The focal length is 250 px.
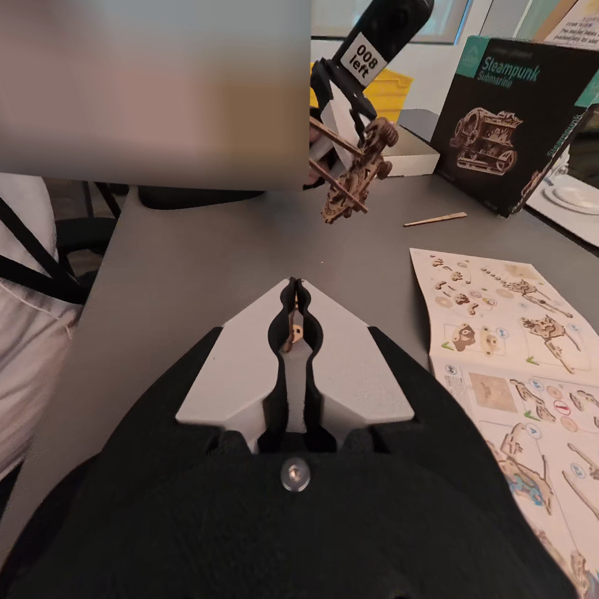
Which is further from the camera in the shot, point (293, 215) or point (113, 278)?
point (293, 215)

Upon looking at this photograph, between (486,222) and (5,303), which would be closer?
(5,303)

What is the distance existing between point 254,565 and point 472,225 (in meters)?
0.423

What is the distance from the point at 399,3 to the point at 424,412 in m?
0.320

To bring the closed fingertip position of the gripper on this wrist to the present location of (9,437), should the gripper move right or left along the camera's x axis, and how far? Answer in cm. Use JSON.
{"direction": "left", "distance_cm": 23.5}

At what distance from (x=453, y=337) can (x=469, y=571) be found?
204 millimetres

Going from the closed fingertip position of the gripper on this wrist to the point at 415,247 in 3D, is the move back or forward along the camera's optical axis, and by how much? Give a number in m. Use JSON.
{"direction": "forward", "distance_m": 0.159}

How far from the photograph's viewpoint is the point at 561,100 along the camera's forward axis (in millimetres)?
275

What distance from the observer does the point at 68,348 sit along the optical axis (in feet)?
0.673

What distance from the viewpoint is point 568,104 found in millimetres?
271

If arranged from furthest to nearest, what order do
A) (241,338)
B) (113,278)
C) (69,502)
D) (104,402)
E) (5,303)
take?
(113,278) → (5,303) → (104,402) → (69,502) → (241,338)

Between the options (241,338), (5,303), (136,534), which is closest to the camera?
(136,534)

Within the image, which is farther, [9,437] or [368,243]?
[368,243]

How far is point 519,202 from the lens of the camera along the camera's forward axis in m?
0.340

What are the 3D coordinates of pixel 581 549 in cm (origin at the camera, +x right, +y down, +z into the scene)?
(15.3, 13.6, 13.7)

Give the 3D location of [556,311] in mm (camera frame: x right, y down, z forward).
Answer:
(241, 11, 235)

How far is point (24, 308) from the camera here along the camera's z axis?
217 mm

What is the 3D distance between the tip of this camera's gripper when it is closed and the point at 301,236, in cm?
18.0

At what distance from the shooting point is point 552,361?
20.6 centimetres

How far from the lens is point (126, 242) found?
29.8 cm

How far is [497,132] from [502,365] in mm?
329

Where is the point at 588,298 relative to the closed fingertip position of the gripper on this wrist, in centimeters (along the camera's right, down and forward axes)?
(30.6, 1.2, 11.1)

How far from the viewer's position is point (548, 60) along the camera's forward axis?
0.912 ft

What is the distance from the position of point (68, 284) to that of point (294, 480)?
0.308 meters

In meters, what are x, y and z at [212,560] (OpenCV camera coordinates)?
(-0.014, 0.042, 0.040)

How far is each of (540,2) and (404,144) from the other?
3340 mm

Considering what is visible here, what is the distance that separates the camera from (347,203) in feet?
0.586
